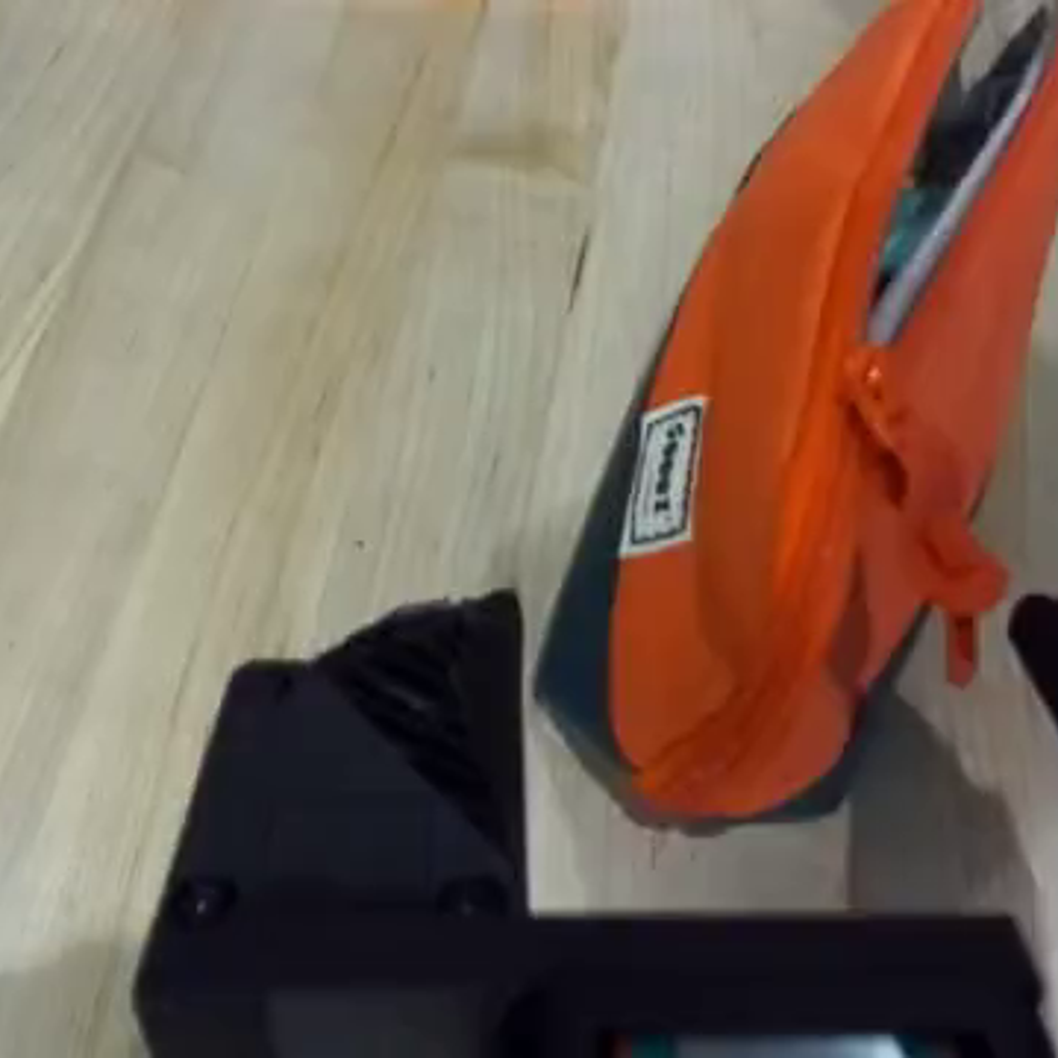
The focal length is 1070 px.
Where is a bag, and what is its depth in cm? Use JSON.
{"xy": [777, 542], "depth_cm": 19.3}
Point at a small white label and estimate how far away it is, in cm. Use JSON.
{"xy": [659, 524], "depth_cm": 23.3}
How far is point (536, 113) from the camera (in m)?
0.342
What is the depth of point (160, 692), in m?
0.249
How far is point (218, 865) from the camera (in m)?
0.107
